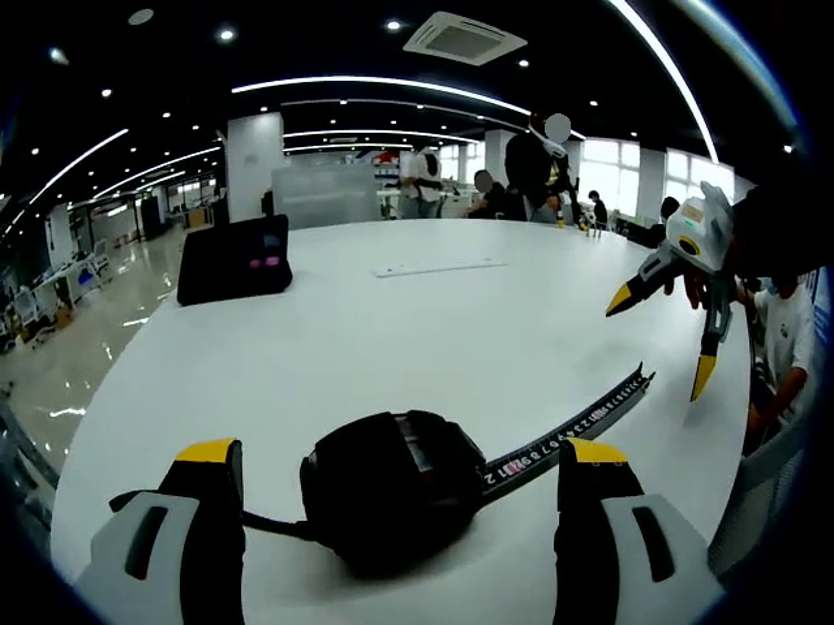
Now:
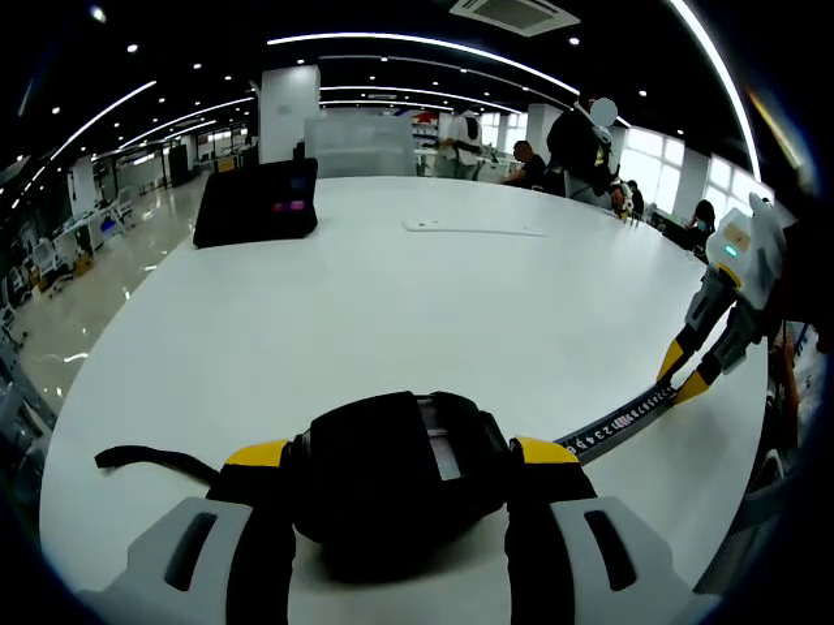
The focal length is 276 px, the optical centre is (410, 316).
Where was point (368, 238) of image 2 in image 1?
[341, 288]
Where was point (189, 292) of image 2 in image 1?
[179, 349]
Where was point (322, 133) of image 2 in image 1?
[289, 182]
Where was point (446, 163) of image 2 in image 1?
[409, 202]
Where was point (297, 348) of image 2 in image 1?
[288, 395]
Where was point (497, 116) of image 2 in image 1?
[455, 148]
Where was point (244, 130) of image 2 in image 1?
[212, 181]
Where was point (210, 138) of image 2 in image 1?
[180, 190]
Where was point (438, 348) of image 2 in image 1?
[415, 383]
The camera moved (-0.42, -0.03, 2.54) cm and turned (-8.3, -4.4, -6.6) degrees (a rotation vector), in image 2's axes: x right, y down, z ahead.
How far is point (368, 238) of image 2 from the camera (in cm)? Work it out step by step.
Match in image 1: (341, 288)
Lens distortion: small
Corrected for the turn = (341, 288) rotated by (8.3, 4.4, 6.6) degrees = (368, 241)
Parallax in y = 241 - 238 = 3 px, too small to triangulate
Depth by eye ~ 41.4 cm
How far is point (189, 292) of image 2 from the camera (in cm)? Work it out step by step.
Match in image 1: (179, 349)
Lens distortion: too large to triangulate
Depth by eye ~ 27.0 cm
